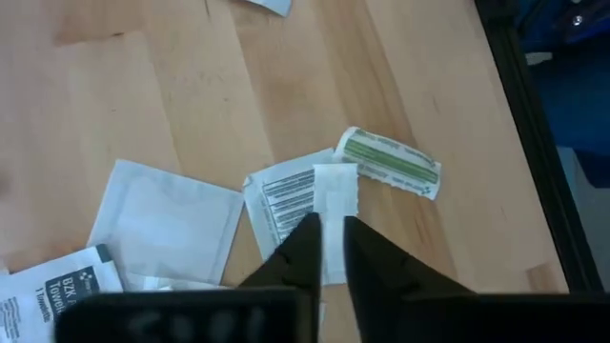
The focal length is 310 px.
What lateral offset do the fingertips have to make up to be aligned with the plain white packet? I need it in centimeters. left: 7.9 cm
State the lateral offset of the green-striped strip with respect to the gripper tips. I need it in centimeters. right: 3.4 cm
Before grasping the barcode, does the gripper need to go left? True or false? true
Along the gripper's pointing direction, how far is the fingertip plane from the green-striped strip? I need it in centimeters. 6.2 cm
